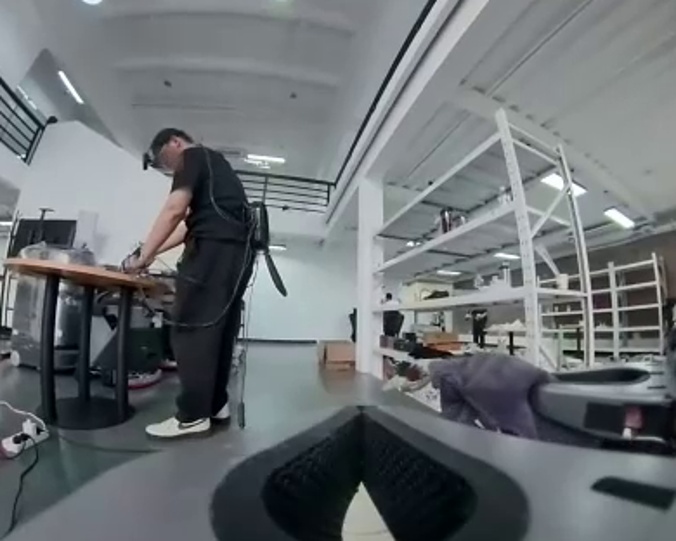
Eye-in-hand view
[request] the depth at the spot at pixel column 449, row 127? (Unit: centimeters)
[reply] 243
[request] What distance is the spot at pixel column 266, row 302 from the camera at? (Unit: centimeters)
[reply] 578
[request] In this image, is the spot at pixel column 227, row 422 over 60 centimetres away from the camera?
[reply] yes
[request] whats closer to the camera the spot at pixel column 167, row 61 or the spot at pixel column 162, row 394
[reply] spot at pixel column 162, row 394
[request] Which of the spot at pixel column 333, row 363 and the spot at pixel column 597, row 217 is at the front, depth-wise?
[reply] spot at pixel column 333, row 363
